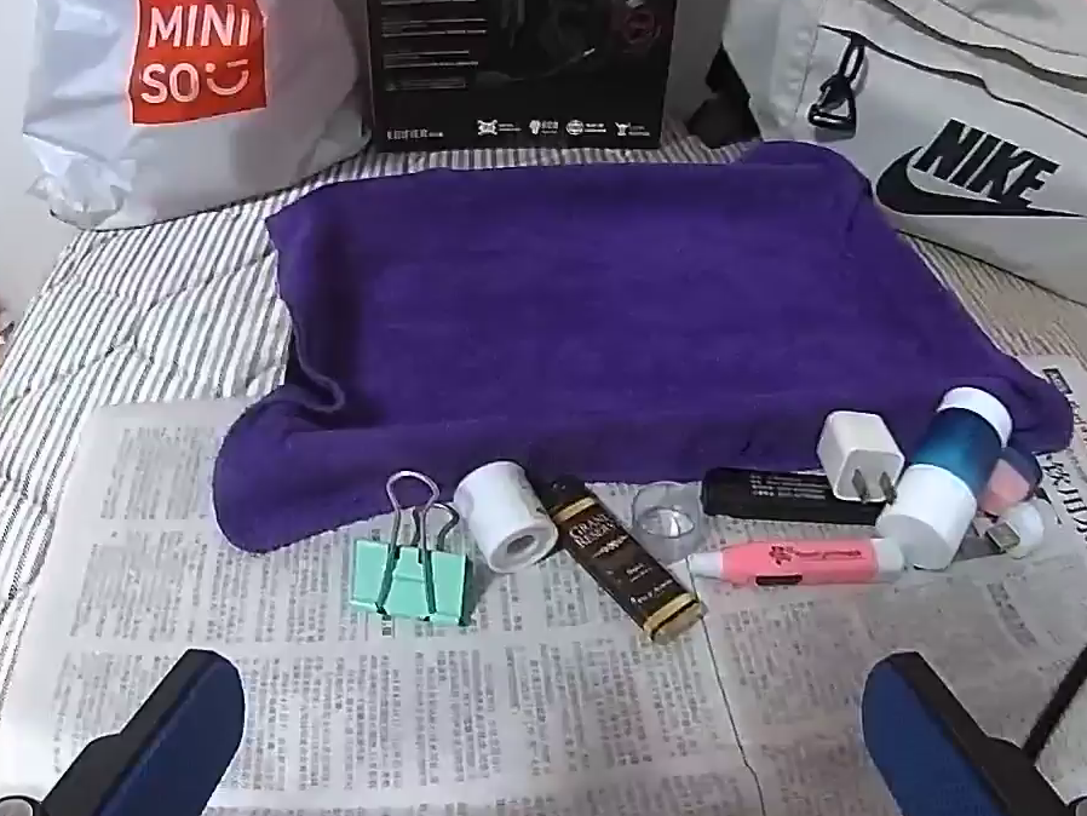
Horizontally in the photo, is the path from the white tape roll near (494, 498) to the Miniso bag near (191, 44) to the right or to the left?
Left.
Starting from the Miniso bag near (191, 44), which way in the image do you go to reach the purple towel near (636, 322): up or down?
Down.
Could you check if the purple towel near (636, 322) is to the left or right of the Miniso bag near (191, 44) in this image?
Right.
